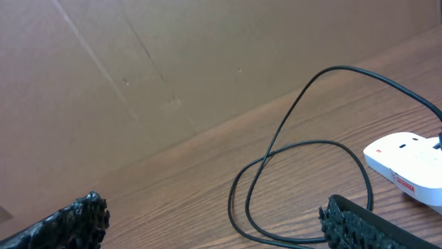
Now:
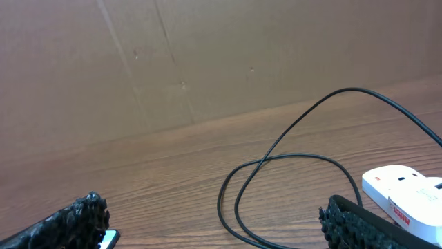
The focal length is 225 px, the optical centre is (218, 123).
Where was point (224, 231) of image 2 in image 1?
[239, 235]
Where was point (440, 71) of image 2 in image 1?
[428, 27]
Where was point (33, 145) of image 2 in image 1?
[51, 188]
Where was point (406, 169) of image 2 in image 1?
[407, 135]
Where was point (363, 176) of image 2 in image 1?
[364, 151]
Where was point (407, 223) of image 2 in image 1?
[412, 190]
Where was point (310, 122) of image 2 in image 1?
[307, 108]
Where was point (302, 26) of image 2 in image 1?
[278, 17]
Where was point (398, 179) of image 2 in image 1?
[399, 147]
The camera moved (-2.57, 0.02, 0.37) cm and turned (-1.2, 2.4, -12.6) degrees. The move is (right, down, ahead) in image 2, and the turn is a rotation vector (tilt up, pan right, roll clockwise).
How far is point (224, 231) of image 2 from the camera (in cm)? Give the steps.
In image 1: (239, 235)
Lens distortion: small
Corrected for the turn = (239, 235) rotated by (1.2, -2.4, 12.6) degrees = (205, 230)
Shift in x = 205 - 224 = -19 px
Pixels from centre = 205 - 218 = -13 px
Depth = (focal length * move right - pixels from centre * move ahead) / shift = (225 * (-2.57) - (-13) * 0.37) / (-19) = (-578.25 - (-4.81)) / (-19) = -573.44 / (-19) = 30.2 cm
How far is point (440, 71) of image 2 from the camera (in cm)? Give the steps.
In image 1: (428, 27)
Lens distortion: small
Corrected for the turn = (428, 27) rotated by (1.2, -2.4, 12.6) degrees = (428, 71)
Shift in x = 428 - 440 = -12 px
Pixels from centre = 428 - 218 = 210 px
Depth = (focal length * move right - pixels from centre * move ahead) / shift = (225 * (-2.57) - 210 * 0.37) / (-12) = (-578.25 - 77.7) / (-12) = -655.95 / (-12) = 54.7 cm
